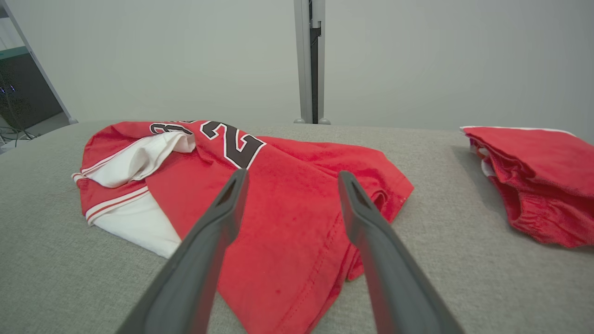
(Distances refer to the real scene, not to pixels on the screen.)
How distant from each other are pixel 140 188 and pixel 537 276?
0.367m

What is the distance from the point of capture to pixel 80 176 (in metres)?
0.269

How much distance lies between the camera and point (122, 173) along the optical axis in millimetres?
259

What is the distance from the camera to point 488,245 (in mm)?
177

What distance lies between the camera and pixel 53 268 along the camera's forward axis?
7.21 inches

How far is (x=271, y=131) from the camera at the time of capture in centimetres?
38.6

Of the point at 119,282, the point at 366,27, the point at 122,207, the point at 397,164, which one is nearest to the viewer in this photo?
the point at 119,282

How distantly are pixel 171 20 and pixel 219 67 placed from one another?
17.6 cm

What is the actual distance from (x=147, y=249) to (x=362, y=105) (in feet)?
2.040

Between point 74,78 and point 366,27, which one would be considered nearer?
point 366,27

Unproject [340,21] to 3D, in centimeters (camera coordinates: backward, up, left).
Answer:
(-55.8, 35.3, -11.0)

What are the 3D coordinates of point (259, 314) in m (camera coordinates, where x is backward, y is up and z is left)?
(-0.140, -0.094, 0.023)

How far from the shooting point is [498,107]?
0.590 meters

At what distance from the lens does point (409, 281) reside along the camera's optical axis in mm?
60

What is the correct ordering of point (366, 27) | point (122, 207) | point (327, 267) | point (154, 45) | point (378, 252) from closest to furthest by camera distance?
point (378, 252) < point (327, 267) < point (122, 207) < point (366, 27) < point (154, 45)

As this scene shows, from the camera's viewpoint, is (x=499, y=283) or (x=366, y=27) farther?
(x=366, y=27)

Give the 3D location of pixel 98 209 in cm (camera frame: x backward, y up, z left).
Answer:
(-22.6, -4.7, 20.2)

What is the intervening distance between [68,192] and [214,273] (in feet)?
1.062

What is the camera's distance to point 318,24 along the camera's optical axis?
22.72 inches

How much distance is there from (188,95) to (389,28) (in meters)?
0.629

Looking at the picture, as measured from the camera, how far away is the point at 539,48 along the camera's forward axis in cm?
50.2

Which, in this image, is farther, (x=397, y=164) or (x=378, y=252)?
(x=397, y=164)

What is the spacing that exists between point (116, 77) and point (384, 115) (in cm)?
90.2
